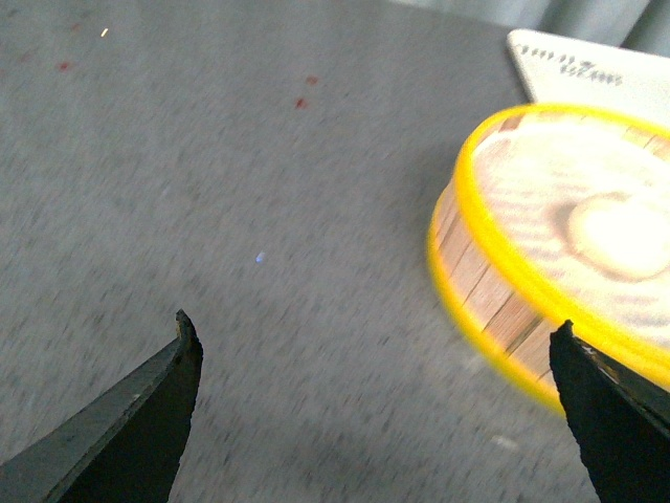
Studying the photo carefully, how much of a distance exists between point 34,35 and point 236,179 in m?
0.284

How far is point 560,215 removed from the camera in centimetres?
28.2

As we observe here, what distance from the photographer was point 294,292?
243 mm

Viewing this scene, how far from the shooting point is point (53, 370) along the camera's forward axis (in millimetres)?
195

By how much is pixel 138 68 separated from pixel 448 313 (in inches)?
13.87

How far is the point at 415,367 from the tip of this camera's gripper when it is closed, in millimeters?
132

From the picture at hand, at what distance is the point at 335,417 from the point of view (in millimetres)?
199

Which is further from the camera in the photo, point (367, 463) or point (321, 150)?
point (321, 150)

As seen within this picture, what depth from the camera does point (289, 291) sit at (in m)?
0.243

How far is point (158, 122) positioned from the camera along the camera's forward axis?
1.095 ft

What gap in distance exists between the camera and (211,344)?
8.47 inches

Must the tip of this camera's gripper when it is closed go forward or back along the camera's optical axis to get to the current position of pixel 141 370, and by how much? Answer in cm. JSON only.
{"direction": "back", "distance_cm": 2.0}

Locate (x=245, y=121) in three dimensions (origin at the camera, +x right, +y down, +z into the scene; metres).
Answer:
(-0.075, -0.115, 0.353)

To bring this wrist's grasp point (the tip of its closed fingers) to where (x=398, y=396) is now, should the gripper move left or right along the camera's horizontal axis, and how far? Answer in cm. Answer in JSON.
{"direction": "right", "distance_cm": 2.3}

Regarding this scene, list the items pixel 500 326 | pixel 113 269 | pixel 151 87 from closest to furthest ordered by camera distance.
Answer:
pixel 500 326 → pixel 113 269 → pixel 151 87

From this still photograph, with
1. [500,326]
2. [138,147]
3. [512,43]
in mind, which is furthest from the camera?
[512,43]

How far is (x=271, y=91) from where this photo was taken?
390 mm

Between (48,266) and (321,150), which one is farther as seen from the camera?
(321,150)

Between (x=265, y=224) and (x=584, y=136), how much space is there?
0.254m

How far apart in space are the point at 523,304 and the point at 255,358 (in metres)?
0.134

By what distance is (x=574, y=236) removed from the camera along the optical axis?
0.877ft

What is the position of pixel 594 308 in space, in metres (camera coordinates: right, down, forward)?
(0.145, 0.028, 0.231)

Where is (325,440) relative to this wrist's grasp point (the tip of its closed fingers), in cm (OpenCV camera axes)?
(-1.3, 6.3, 9.0)

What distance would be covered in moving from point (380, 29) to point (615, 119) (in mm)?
329

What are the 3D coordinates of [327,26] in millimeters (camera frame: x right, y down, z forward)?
(-9, -286, 515)

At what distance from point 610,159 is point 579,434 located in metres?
0.308

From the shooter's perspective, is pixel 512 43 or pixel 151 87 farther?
pixel 512 43
